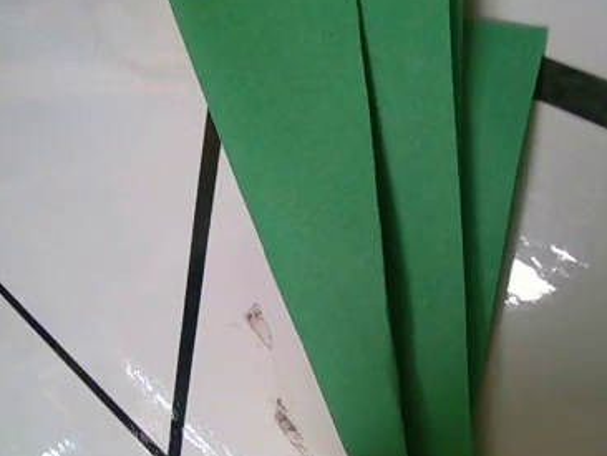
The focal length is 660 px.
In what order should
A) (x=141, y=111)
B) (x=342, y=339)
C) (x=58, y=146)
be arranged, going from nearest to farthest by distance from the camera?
(x=342, y=339) → (x=141, y=111) → (x=58, y=146)

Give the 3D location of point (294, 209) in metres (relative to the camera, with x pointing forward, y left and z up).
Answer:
(0.087, 0.001, 0.002)

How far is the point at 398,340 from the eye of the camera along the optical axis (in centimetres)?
8.1

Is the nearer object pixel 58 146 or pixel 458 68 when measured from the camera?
pixel 458 68

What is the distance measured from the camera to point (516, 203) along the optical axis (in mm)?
70

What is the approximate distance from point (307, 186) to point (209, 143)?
2.4 cm

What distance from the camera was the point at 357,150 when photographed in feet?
0.254

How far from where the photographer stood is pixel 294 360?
10.1cm

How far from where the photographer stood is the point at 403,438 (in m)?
0.082

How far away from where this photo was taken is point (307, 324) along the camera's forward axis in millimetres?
90

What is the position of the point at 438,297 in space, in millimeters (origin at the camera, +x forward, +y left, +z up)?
(76, -16, -8)

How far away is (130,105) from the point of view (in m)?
0.114

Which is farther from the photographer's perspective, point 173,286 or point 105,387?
point 105,387

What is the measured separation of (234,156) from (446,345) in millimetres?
39

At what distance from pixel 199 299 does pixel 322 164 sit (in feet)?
0.142

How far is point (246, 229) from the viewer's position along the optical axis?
10.1 centimetres

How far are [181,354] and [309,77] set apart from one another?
0.211 feet

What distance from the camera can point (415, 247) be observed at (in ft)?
0.250

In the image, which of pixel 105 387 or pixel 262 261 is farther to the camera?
pixel 105 387

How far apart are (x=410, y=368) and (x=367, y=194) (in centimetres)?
2.2

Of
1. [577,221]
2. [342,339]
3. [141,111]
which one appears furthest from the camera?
[141,111]

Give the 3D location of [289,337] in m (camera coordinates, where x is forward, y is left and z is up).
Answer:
(0.100, 0.002, -0.017)

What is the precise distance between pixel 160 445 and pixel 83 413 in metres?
0.034
